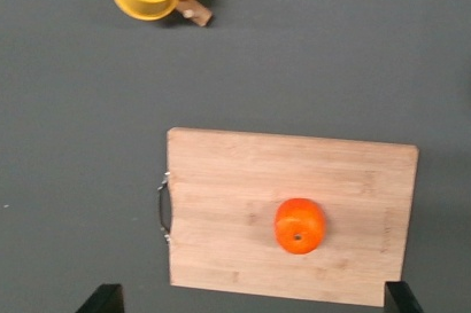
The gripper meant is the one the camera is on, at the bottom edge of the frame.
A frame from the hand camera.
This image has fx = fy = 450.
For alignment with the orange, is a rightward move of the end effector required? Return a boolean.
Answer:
True
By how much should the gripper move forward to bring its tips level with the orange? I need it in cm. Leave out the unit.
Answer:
39
